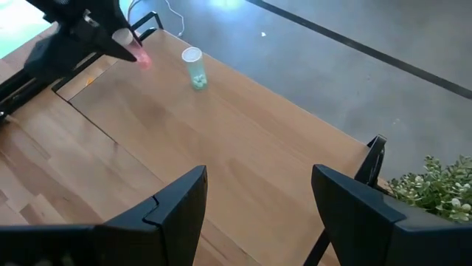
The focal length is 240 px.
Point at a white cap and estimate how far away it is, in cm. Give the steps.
Position in the image: (192, 52)
Edges: (181, 55), (201, 55)
Span in pixels = 201 − 181 = 20 px
Real span ≈ 2.6 cm
Depth = focal length × real span / span in pixels = 240 × 2.6 / 20 = 31.2 cm
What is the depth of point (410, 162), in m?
1.305
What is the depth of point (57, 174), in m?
0.473
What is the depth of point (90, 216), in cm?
43.4
